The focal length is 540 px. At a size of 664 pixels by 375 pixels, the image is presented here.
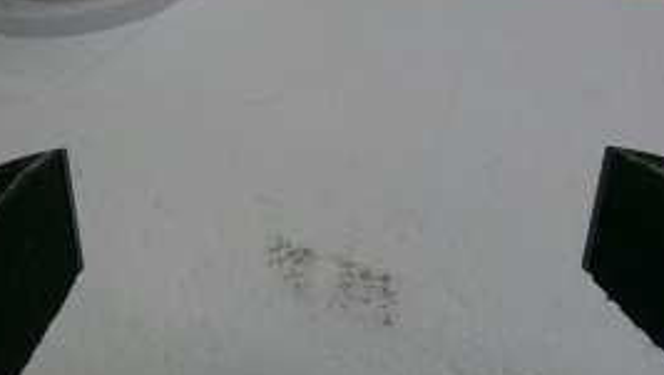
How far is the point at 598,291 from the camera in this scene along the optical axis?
0.196 m

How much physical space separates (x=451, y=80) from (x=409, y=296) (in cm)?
14.1

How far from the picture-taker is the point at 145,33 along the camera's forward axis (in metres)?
0.331

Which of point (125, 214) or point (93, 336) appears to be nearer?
point (93, 336)

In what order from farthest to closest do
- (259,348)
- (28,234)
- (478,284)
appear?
(478,284) > (259,348) > (28,234)

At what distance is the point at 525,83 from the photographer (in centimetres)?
29.0

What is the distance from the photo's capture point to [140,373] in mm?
167

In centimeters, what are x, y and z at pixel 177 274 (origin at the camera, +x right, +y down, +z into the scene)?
(-5.7, 3.2, 19.5)

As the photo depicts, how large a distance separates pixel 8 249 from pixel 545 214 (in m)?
0.198

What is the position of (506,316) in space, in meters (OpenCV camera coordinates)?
(0.056, 0.042, 0.188)

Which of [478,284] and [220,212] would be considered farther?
[220,212]

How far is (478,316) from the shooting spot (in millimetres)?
187

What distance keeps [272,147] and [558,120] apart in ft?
0.446

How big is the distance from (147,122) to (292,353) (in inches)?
5.73

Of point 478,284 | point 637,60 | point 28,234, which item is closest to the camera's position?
point 28,234

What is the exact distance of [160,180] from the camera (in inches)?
9.13

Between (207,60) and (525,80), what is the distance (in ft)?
0.574

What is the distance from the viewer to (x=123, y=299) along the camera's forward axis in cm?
18.6

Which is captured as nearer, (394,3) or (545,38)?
(545,38)

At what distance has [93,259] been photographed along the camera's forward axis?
198 mm

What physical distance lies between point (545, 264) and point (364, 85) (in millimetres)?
131

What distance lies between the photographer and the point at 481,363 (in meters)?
0.175

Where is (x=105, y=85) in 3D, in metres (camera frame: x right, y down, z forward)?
(-0.126, -0.057, 0.287)
